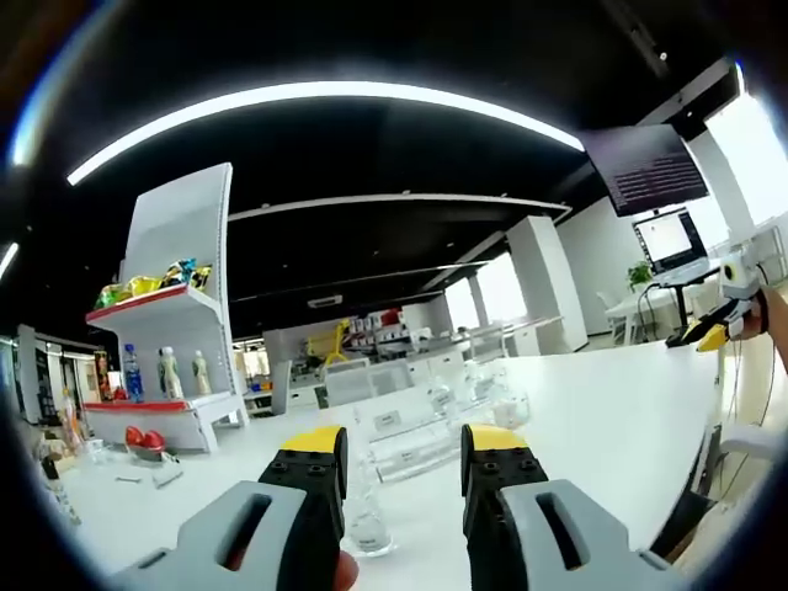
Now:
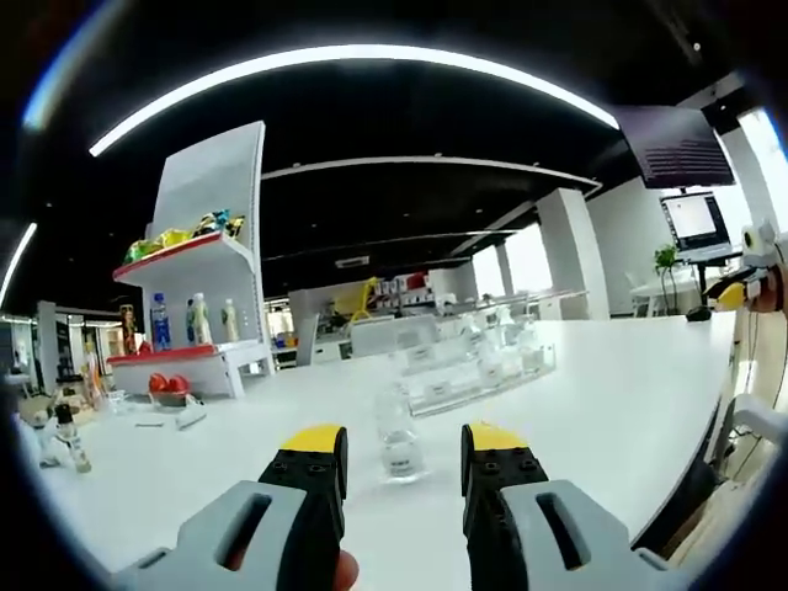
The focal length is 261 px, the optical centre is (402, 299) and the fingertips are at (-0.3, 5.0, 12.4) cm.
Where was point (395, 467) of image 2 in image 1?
[363, 544]
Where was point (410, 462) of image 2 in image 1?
[377, 541]
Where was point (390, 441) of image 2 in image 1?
[358, 518]
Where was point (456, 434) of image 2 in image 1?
[425, 501]
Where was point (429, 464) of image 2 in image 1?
[398, 536]
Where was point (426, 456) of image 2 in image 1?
[395, 527]
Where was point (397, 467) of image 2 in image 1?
[365, 544]
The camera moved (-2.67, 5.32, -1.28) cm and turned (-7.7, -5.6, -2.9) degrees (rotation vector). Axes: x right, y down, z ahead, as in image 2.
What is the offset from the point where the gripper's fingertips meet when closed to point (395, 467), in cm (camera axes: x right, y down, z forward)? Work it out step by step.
In image 1: (363, 544)
Lens distortion: too large to triangulate
Depth ≈ 22.3 cm
Right of the camera ≈ -0.6 cm
Down from the camera ≈ 16.9 cm
Offset = (right, down, depth) − fingertips = (-0.6, 16.9, 22.3) − (-0.3, 5.0, 12.4) = (-0.3, 11.9, 9.9) cm
Between the fingers? no
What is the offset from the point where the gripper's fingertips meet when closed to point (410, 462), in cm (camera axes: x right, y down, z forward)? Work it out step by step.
In image 1: (377, 541)
Lens distortion: too large to triangulate
Depth ≈ 22.5 cm
Right of the camera ≈ 0.8 cm
Down from the camera ≈ 16.3 cm
Offset = (right, down, depth) − fingertips = (0.8, 16.3, 22.5) − (-0.3, 5.0, 12.4) = (1.1, 11.3, 10.1) cm
Between the fingers? no
